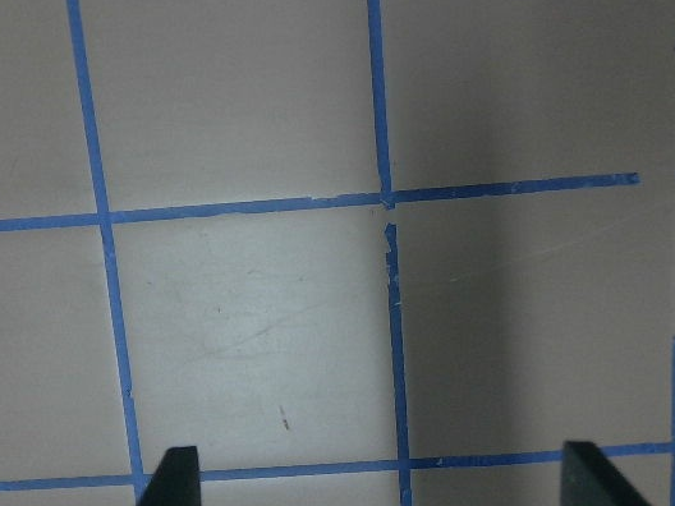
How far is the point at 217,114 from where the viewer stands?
485 millimetres

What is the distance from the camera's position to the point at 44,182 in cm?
49.7

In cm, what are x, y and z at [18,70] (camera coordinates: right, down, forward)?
(-26.2, -15.0, 48.1)

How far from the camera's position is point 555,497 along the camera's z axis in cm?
53.8

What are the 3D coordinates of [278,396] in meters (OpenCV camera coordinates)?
(-0.053, 0.127, 0.527)

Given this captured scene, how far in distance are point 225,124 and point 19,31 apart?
182 mm

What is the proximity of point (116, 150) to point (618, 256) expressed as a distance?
1.406 ft

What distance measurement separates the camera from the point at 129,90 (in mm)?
483

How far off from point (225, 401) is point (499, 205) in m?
0.29

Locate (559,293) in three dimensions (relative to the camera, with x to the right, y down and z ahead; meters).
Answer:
(0.188, 0.034, 0.506)

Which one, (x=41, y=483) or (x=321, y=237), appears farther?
(x=41, y=483)

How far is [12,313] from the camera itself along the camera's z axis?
1.696ft

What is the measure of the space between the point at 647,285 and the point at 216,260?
366 millimetres

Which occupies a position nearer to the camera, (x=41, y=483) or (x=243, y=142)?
(x=243, y=142)

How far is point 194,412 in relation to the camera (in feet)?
1.74

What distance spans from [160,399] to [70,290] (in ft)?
0.41

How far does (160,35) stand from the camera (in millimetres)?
475

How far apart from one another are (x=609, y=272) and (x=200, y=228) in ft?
1.14

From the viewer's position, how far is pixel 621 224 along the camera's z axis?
49.5cm

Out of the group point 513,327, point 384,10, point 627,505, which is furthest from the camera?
point 513,327

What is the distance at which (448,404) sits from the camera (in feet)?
1.72

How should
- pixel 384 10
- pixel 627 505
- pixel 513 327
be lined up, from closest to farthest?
pixel 627 505 → pixel 384 10 → pixel 513 327
